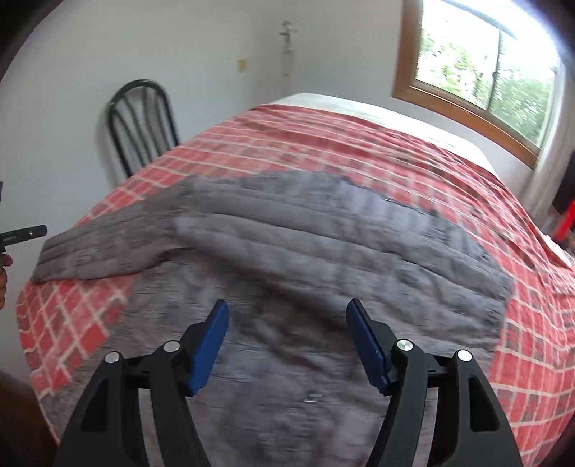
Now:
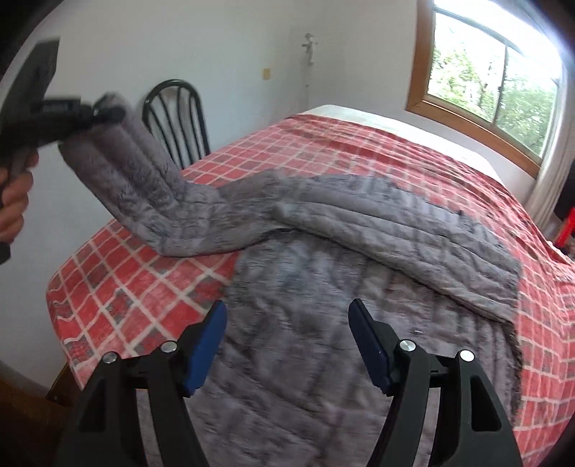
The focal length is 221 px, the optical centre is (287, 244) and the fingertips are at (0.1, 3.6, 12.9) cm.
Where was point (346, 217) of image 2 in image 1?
[248, 232]
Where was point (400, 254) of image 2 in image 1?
[307, 285]
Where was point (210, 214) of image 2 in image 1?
[127, 231]
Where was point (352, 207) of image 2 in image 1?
[261, 218]
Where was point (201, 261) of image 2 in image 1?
[113, 282]
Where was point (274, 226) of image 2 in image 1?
[170, 246]
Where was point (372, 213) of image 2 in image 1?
[287, 224]
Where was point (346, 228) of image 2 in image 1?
[241, 248]
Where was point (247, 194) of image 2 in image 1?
[162, 206]
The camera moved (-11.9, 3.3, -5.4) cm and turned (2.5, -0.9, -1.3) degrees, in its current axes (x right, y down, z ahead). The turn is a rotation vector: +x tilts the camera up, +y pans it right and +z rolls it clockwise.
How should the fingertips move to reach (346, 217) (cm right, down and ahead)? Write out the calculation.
In image 1: (248, 232)
Lens distortion: small
Without the rotation = (248, 232) rotated by (-2.5, 0.9, 1.3) degrees = (252, 241)
Parallax in x = 252 - 346 = -94 px
Pixels from centre = 252 - 287 = -35 px
Depth = (focal length * move right - pixels from centre * move ahead) / parallax = (221 * (-11.9) - (-35) * (-5.4)) / (-94) = (-2629.9 - 189) / (-94) = -2818.9 / (-94) = 30.0 cm
Right of the camera ~ 8.2 cm
Down from the camera ~ -3.9 cm
From the fingertips = (right, down, depth) - fingertips = (8.2, -3.9, 30.0) - (0.1, 3.6, 12.9) = (8.1, -7.5, 17.1) cm
If I closed now, would that point be between the fingertips? no
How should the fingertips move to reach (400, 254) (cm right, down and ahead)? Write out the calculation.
In image 1: (307, 285)
Lens distortion: too large to triangulate
Depth by eye ~ 24.8 cm
Right of the camera ~ 13.9 cm
Down from the camera ~ 1.2 cm
From the fingertips = (right, down, depth) - fingertips = (13.9, 1.2, 24.8) - (0.1, 3.6, 12.9) = (13.8, -2.4, 11.9) cm
If I closed now, would that point be between the fingertips? no
